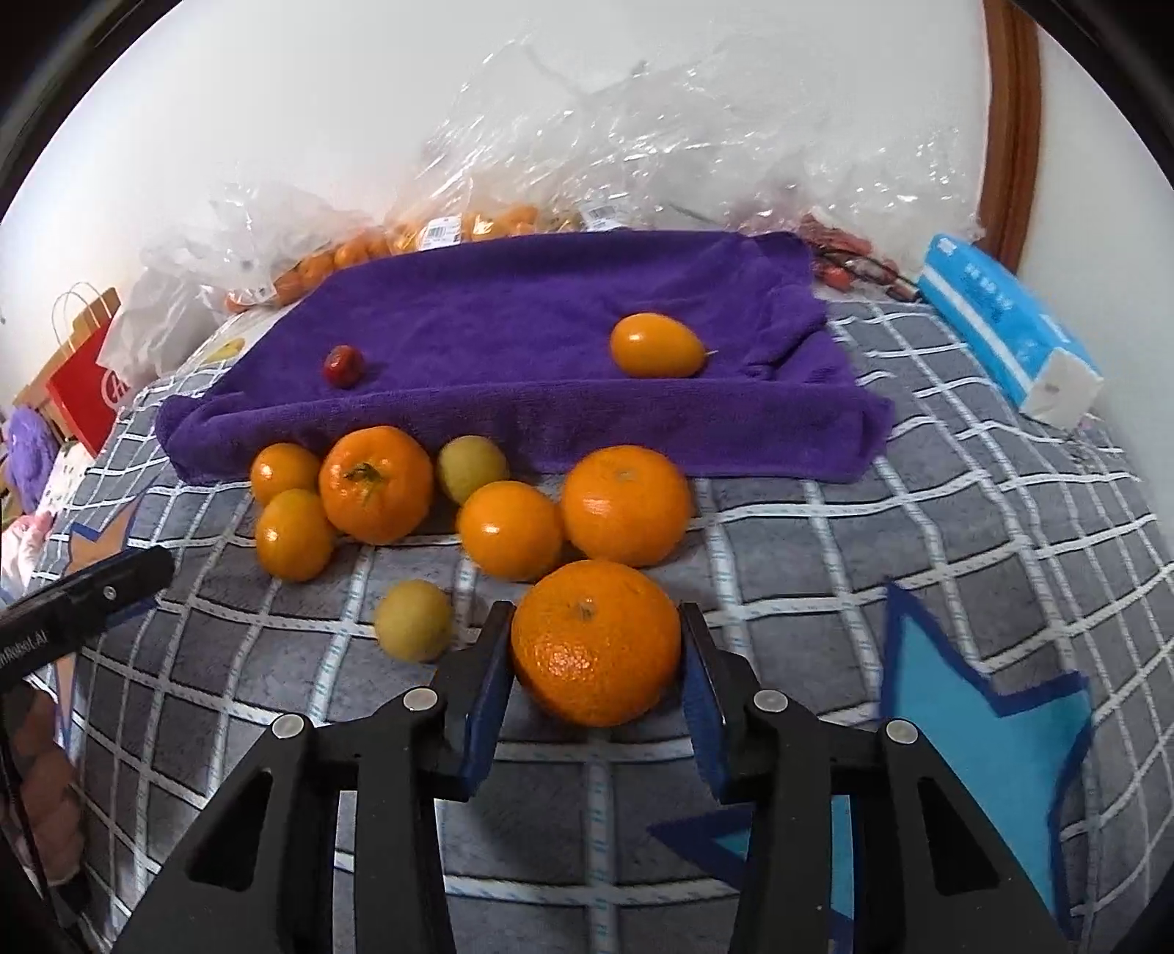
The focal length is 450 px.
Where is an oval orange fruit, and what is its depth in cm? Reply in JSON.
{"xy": [655, 346], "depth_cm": 18.8}
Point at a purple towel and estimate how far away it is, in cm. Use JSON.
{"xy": [551, 316], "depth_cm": 25.8}
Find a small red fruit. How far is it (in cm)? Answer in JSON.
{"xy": [343, 366], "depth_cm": 21.4}
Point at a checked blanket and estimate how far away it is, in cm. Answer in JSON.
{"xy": [844, 558], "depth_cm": 13.9}
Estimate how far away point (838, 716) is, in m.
0.10
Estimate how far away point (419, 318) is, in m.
0.28
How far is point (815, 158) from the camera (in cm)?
33.0
